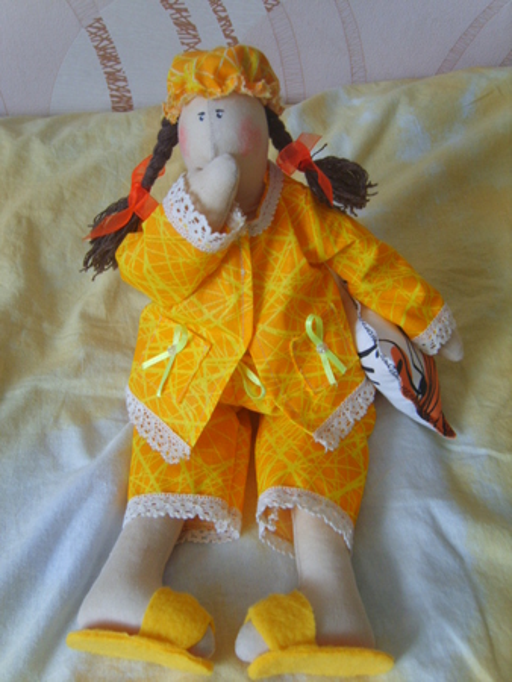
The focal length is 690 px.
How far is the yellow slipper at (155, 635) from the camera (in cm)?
47.5
